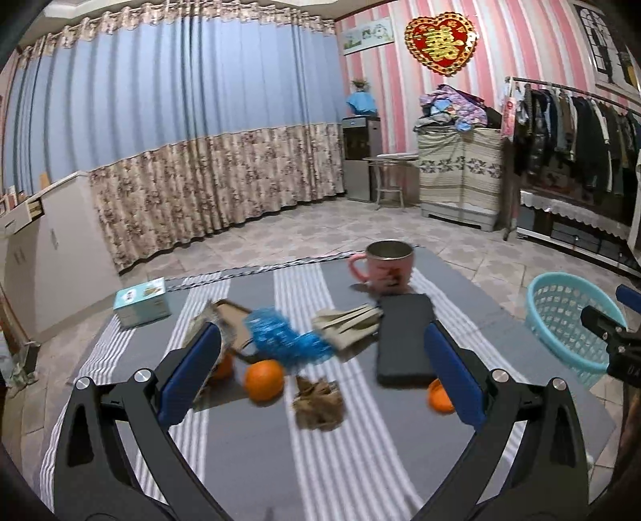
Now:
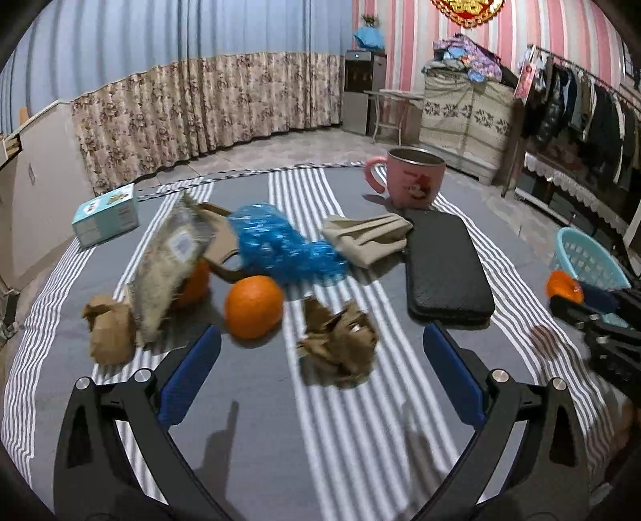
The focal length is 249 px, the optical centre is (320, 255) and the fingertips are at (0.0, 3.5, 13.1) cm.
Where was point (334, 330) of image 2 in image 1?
[311, 394]
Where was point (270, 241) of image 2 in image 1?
[273, 336]
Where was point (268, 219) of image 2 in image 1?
[272, 320]
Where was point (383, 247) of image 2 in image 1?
[357, 333]
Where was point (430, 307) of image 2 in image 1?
[388, 374]
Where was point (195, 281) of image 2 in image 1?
[223, 364]
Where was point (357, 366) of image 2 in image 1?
[331, 416]
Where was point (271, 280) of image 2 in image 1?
[276, 362]
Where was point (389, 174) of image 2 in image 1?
[367, 269]
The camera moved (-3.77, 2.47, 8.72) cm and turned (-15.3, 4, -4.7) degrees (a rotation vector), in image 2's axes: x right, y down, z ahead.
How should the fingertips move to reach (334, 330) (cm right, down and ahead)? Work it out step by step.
Same point in image 1: (311, 394)
Lens distortion: large, but it mostly cancels out here
Corrected for the turn = (311, 394) rotated by (15.3, -4, 4.7) degrees = (287, 315)
Disparity in x = 287 - 334 = -47 px
Pixels from centre = 287 - 320 = -33 px
Depth = (focal length * move right - pixels from centre * move ahead) / disparity = (249 * (-3.77) - (-33) * 8.72) / (-47) = (-938.73 - (-287.76)) / (-47) = -650.97 / (-47) = 13.9 cm
Right of the camera = (x - centre x) * depth / focal length = (334 - 320) * 13.9 / 249 = 0.8 cm
Down from the camera = (y - centre y) * depth / focal length = (330 - 255) * 13.9 / 249 = 4.2 cm
Offset = (right, down, depth) - fingertips = (0.8, 4.2, 13.9) - (0.0, 3.5, 13.1) = (0.8, 0.7, 0.8) cm
Between the fingers? maybe
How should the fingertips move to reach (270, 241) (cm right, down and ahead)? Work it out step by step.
Same point in image 1: (273, 336)
Lens distortion: too large to triangulate
Estimated depth ~ 19.0 cm
Right of the camera = (x - centre x) * depth / focal length = (270 - 320) * 19.0 / 249 = -3.8 cm
Down from the camera = (y - centre y) * depth / focal length = (241 - 255) * 19.0 / 249 = -1.1 cm
Offset = (right, down, depth) - fingertips = (-3.8, -1.1, 19.0) - (0.0, 3.5, 13.1) = (-3.8, -4.6, 5.9) cm
Between the fingers? no
